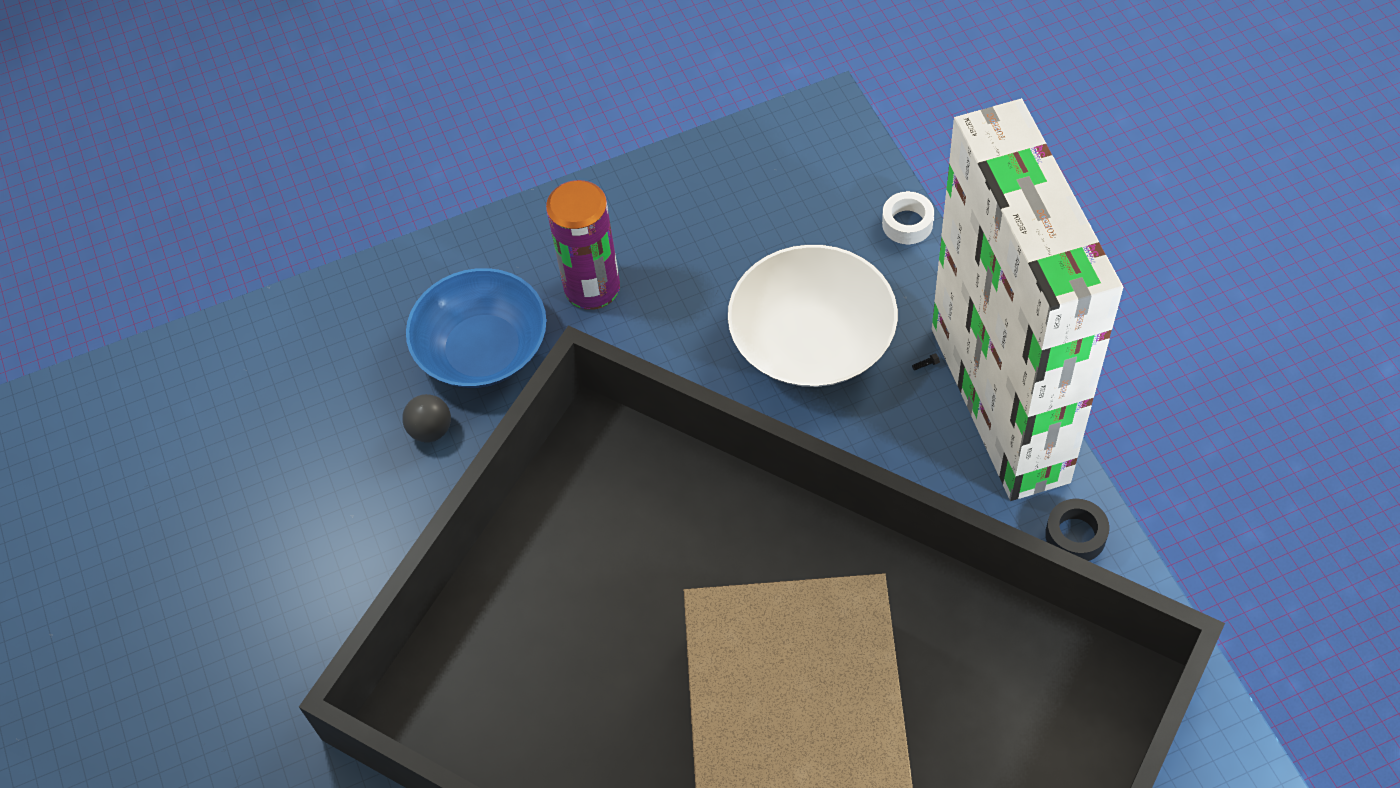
camera proximity the bowl @ (x=812, y=315) vs pixel (x=392, y=203) = bowl @ (x=812, y=315)
distance between the ball @ (x=426, y=418) and the bowl @ (x=812, y=315) (m) = 0.36
real distance pixel (x=1020, y=738) to pixel (x=564, y=530) (m) = 0.42
lens-to-ball @ (x=426, y=418) distance (m) = 1.52
pixel (x=1020, y=738) camera range (m) = 1.37
pixel (x=672, y=469) range from camera (m) = 1.52
line length pixel (x=672, y=469) to pixel (x=802, y=636) (m) = 0.24
